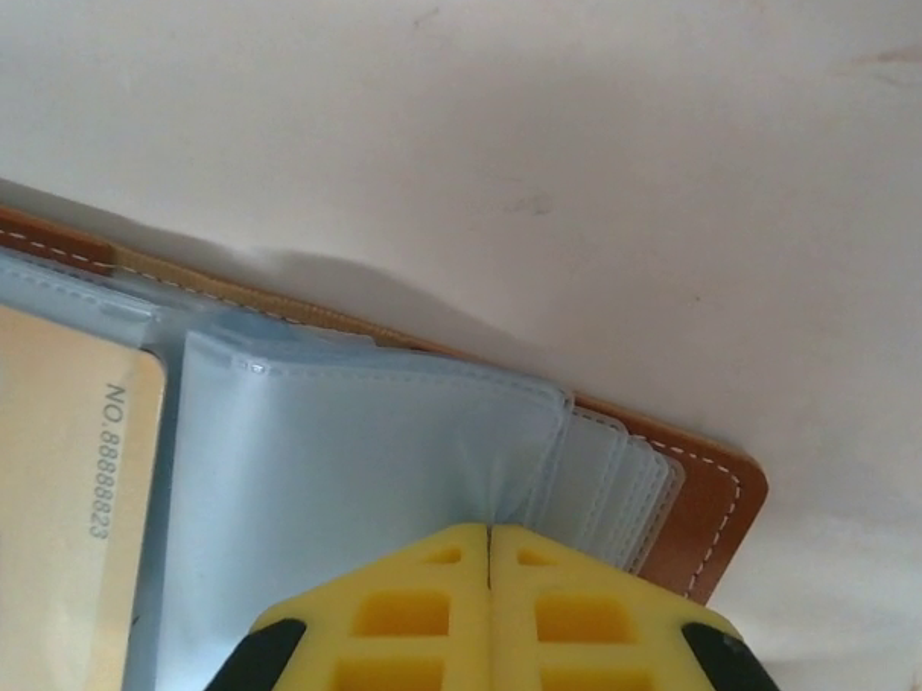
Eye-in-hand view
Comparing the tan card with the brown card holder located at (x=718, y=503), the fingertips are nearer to the brown card holder.
